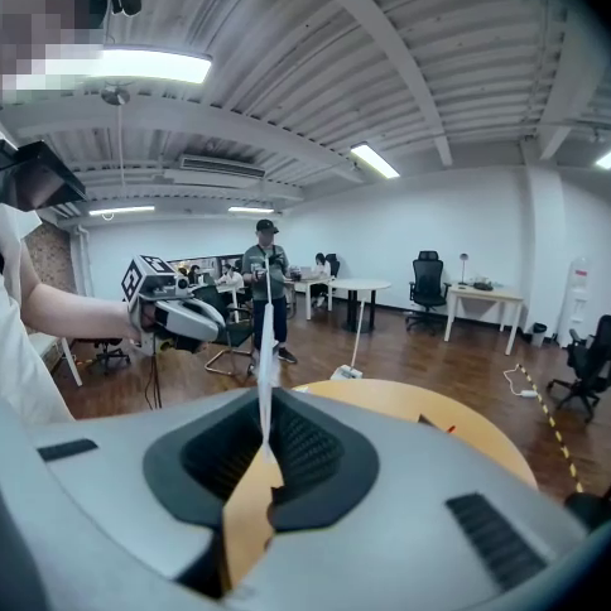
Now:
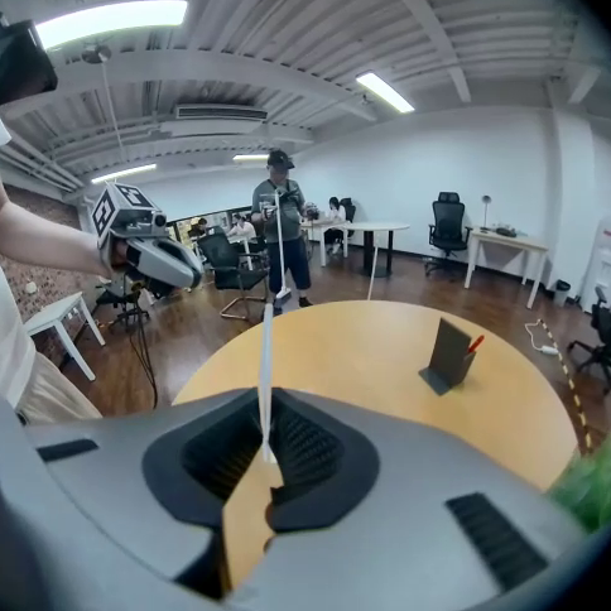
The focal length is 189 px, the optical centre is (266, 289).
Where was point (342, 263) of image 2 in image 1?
[327, 316]
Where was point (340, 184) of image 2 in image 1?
[326, 240]
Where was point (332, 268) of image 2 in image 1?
[317, 321]
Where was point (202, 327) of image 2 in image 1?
[186, 379]
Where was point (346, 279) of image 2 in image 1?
[330, 333]
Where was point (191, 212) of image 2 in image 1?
[182, 255]
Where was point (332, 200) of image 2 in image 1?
[318, 255]
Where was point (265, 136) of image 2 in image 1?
[260, 192]
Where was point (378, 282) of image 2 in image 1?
[362, 338]
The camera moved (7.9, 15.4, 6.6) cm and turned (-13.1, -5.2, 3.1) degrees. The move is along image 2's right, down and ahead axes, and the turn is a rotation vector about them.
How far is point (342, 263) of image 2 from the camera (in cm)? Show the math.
Same point in image 1: (327, 316)
Lens distortion: small
Without the rotation = (327, 316) rotated by (13.1, 5.2, -3.1) degrees = (347, 269)
Parallax in y = 269 - 263 = 6 px, too small to triangulate
Estimated depth: about 341.3 cm
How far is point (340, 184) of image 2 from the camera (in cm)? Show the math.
Same point in image 1: (326, 240)
Lens distortion: too large to triangulate
Estimated depth: about 377.7 cm
